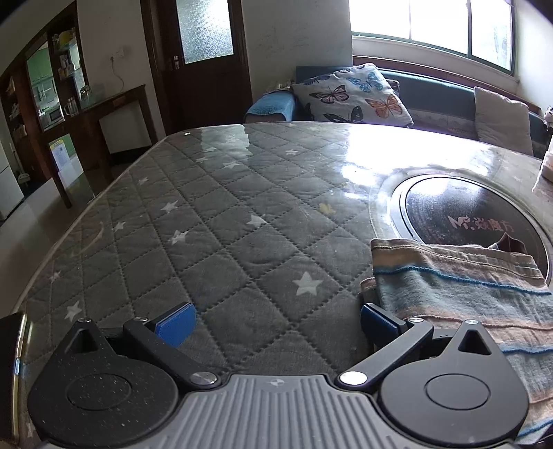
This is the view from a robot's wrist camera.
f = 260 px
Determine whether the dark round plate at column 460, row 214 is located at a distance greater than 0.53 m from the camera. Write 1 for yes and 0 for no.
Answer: 0
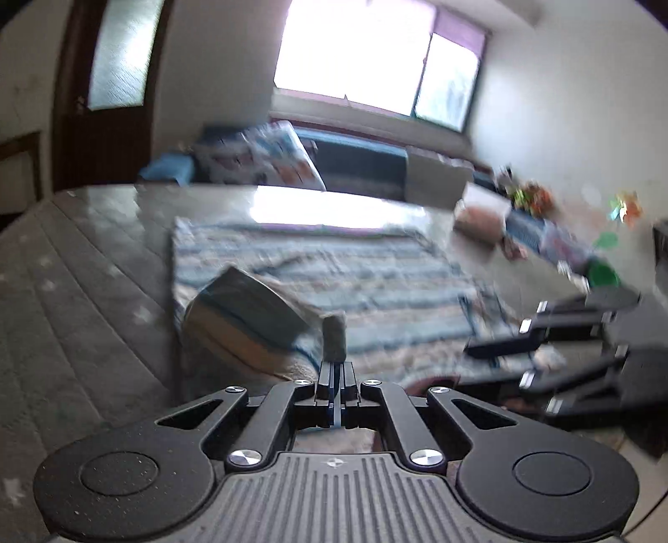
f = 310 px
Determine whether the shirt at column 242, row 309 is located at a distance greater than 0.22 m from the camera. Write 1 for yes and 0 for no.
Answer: 0
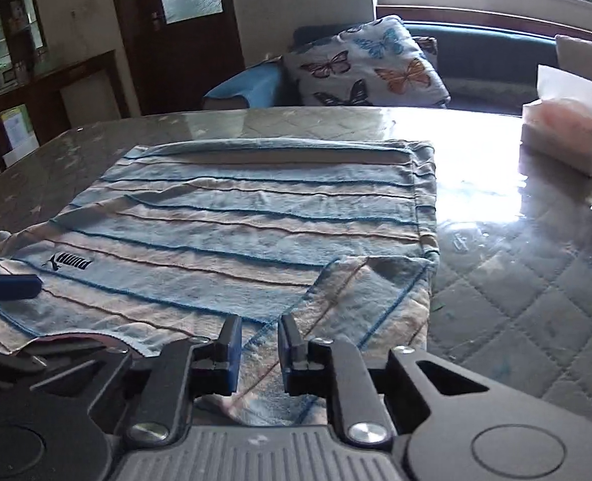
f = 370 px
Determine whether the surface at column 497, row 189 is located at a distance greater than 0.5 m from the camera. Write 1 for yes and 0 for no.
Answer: 0
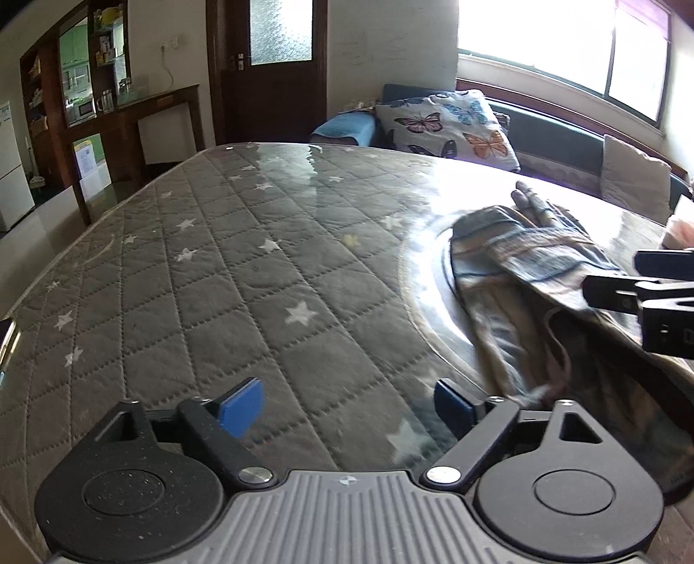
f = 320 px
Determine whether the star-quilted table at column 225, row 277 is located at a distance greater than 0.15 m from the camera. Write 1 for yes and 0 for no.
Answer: 1
